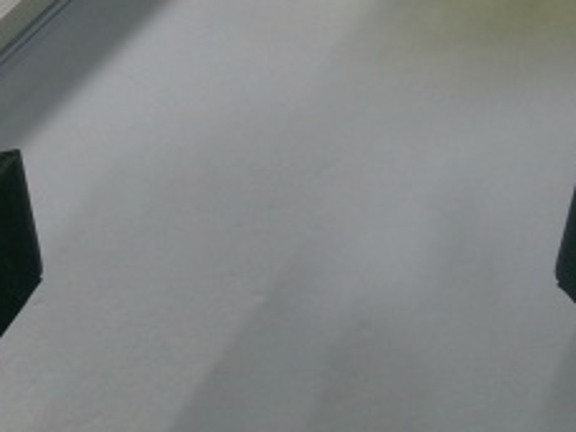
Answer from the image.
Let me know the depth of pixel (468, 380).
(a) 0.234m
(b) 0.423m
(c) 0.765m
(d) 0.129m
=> d
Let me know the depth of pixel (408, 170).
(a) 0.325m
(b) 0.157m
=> b
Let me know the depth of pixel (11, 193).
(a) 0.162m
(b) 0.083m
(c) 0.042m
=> b
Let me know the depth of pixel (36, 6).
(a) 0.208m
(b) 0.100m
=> a
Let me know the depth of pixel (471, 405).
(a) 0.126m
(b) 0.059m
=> a
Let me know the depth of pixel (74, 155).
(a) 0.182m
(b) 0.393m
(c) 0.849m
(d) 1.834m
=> a
